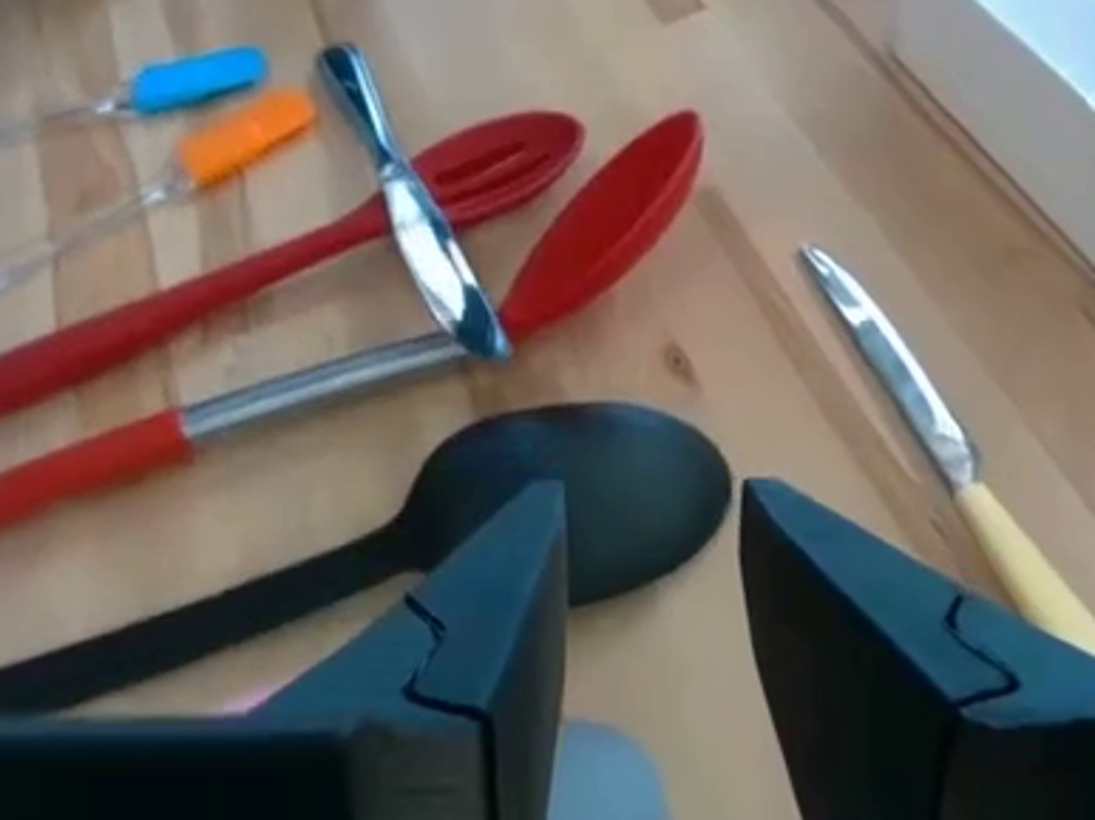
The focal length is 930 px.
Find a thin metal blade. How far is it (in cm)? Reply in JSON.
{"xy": [880, 344], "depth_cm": 31.8}
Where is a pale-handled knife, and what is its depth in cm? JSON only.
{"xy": [957, 458], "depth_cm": 29.3}
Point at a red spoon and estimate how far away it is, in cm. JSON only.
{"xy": [608, 225], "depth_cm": 31.3}
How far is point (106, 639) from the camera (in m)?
0.291
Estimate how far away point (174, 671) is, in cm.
28.7
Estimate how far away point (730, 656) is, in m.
0.272
